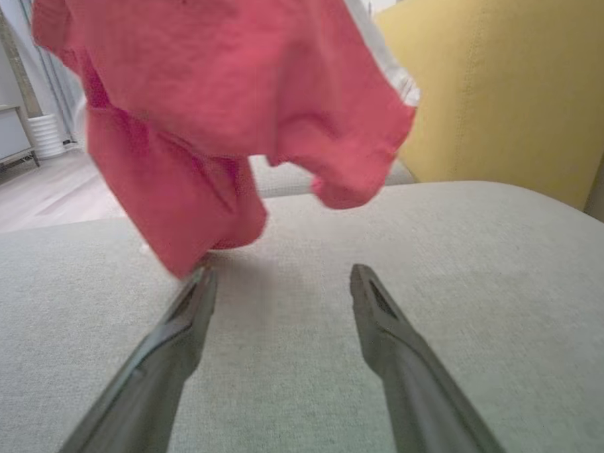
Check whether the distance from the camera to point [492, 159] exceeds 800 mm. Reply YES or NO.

NO

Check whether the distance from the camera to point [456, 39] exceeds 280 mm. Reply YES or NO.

YES

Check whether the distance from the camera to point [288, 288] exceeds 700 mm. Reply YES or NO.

NO

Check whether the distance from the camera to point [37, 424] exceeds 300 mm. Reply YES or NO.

NO

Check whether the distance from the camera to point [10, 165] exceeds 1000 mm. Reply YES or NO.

YES

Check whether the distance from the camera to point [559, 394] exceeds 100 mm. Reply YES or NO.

YES

